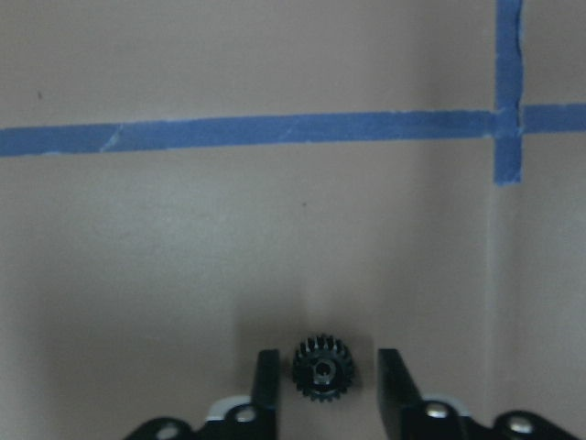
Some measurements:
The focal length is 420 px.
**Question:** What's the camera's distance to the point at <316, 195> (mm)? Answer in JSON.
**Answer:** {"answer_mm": 152}

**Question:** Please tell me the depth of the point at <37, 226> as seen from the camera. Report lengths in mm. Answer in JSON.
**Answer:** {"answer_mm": 153}

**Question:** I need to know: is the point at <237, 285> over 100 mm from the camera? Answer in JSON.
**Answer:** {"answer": true}

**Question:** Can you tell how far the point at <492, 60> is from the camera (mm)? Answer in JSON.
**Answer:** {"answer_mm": 147}

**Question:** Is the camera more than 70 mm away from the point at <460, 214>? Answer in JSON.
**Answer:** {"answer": true}

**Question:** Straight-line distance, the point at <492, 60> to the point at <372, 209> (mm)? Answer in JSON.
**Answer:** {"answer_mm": 66}

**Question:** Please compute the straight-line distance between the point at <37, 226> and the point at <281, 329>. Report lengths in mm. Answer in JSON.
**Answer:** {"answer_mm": 96}

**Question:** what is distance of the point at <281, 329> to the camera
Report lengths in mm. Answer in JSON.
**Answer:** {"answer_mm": 157}

